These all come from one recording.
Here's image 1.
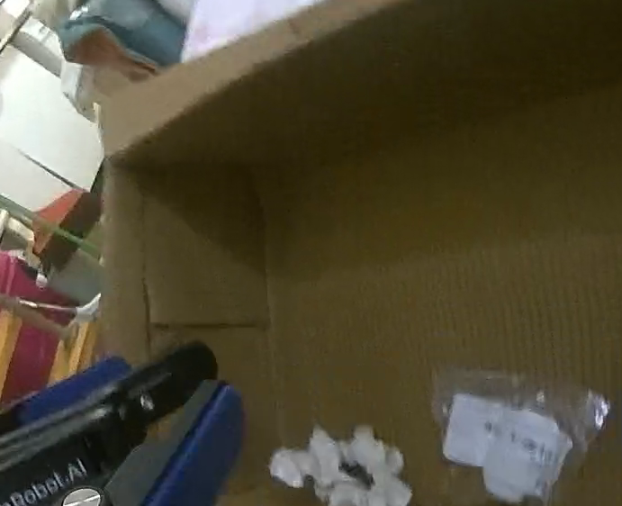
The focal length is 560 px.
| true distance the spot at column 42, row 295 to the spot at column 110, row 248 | 1.829 m |
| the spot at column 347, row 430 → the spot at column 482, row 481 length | 0.081 m |
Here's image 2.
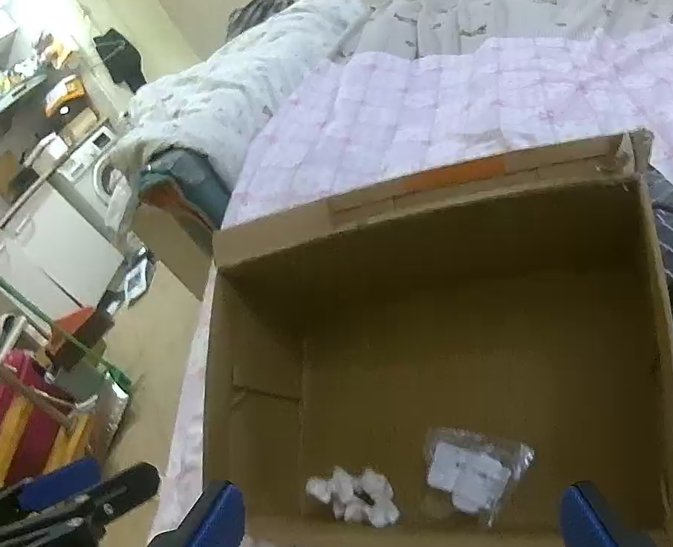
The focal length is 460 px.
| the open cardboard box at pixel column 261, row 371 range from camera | 0.341 m |
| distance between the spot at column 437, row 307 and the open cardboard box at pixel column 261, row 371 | 0.140 m |
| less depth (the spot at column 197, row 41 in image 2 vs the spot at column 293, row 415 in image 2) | The spot at column 293, row 415 in image 2 |
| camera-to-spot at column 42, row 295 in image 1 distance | 1.849 m |
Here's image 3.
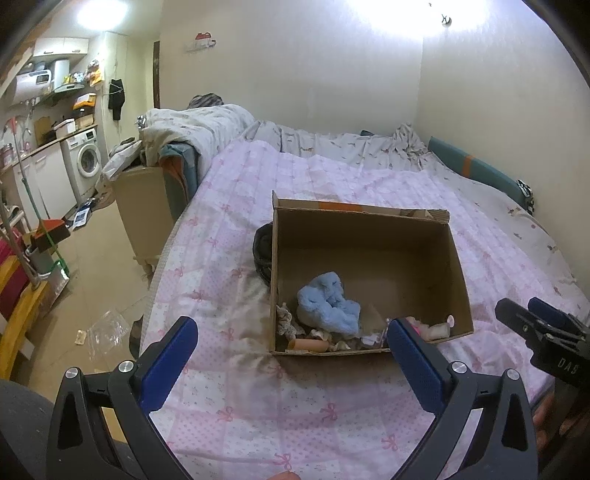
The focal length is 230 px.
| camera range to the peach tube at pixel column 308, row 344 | 0.261 m |
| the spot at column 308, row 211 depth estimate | 0.296 m |
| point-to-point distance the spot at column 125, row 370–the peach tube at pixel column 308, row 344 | 0.231 m |
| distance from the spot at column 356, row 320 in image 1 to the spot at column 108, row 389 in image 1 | 0.141 m |
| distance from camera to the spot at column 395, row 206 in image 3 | 0.661 m |
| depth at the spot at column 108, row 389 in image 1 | 0.164 m |
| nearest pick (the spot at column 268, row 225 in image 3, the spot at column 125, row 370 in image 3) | The spot at column 125, row 370 in image 3 |
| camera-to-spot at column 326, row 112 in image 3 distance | 1.497 m |
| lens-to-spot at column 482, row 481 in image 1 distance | 0.209 m |
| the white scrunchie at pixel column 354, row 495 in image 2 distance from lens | 0.287 m |
